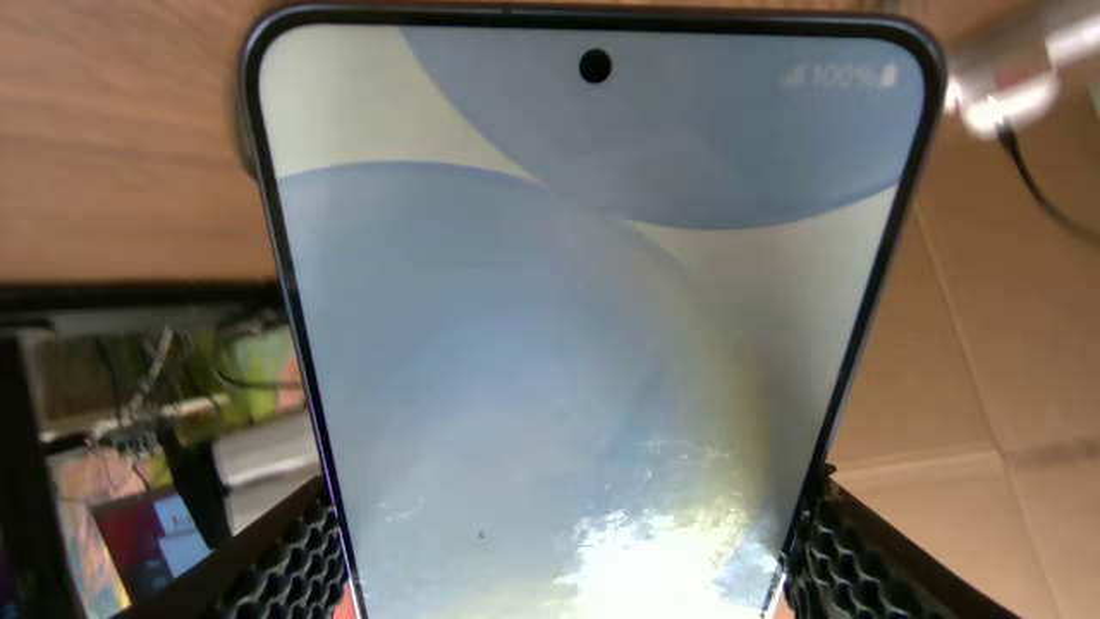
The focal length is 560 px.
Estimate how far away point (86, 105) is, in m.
0.19
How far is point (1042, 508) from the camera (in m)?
0.74
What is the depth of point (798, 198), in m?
0.07
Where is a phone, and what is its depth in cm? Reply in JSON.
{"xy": [586, 191], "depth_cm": 6.4}
